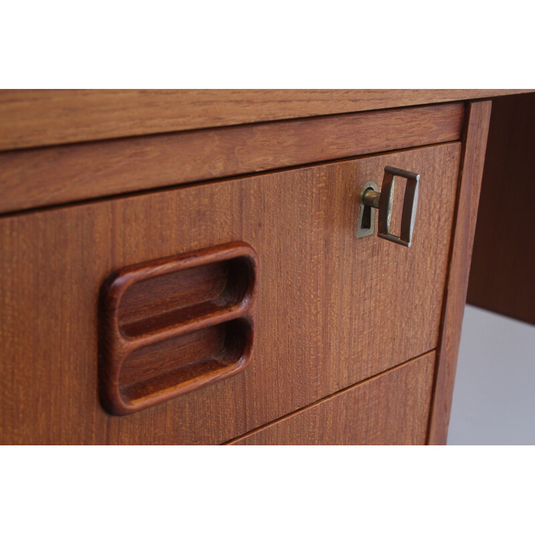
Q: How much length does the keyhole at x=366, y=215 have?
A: 22 mm or so.
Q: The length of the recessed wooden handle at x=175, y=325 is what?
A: I'd guess 94 mm.
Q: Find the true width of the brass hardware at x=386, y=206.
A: Just about 30 mm.
